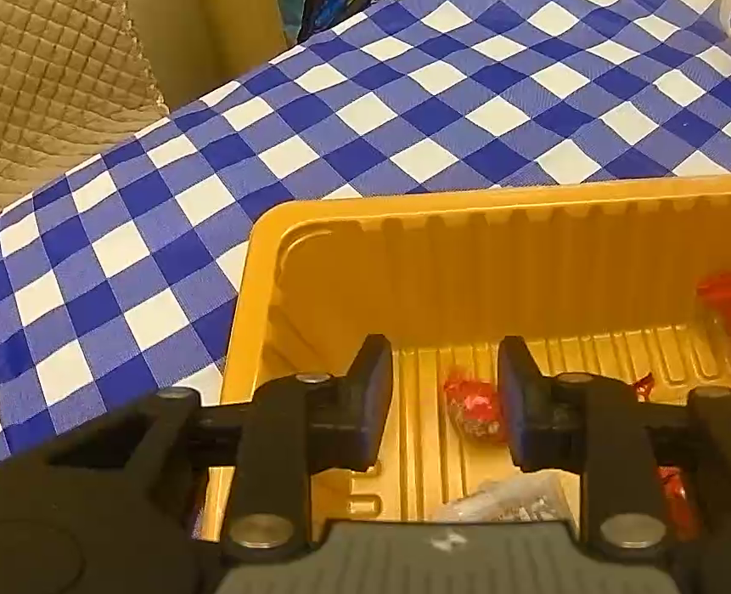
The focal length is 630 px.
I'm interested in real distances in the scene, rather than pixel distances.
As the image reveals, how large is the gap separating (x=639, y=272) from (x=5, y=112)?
971 mm

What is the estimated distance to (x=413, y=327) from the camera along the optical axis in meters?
0.265

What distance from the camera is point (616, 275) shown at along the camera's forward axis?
0.242m

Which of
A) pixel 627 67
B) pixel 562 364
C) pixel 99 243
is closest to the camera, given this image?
pixel 562 364

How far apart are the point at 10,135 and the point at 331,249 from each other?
89.3 cm

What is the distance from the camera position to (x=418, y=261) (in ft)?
0.799

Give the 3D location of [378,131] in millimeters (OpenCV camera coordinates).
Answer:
(7, -96, 361)

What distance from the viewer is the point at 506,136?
344 mm

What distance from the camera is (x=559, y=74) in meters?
0.372

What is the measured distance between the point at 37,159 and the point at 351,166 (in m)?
0.822

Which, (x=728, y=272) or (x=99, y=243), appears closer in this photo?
(x=728, y=272)

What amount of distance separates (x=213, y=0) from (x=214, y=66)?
0.668 feet

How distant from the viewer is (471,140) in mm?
346

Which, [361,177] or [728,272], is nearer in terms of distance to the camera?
[728,272]

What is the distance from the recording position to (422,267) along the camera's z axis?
0.804ft

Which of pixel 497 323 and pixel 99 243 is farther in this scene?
pixel 99 243

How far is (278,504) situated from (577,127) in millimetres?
325

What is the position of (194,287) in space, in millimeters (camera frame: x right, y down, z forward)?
(-85, -3, 308)

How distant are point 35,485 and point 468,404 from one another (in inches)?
7.51

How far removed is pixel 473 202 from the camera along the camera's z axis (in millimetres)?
232

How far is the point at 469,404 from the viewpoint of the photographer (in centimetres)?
24.2

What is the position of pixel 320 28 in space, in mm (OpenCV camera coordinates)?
(-74, -394, 881)

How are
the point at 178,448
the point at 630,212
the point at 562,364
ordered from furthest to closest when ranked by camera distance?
the point at 562,364, the point at 630,212, the point at 178,448
